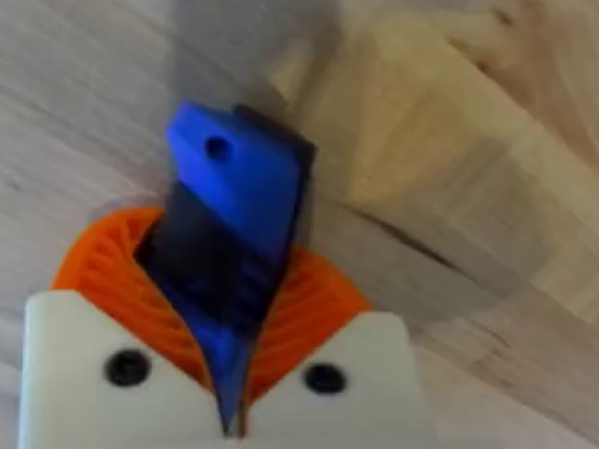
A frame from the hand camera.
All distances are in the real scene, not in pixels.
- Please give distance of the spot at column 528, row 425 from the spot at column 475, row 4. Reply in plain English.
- Roughly 7.9 in.
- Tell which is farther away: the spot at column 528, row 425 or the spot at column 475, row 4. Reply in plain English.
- The spot at column 528, row 425 lies farther out.
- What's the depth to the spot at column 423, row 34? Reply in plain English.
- Maybe 7.3 in.
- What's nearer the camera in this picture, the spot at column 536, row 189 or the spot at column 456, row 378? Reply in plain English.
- That would be the spot at column 536, row 189.
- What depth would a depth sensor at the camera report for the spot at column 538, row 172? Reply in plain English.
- That's 8.7 in.
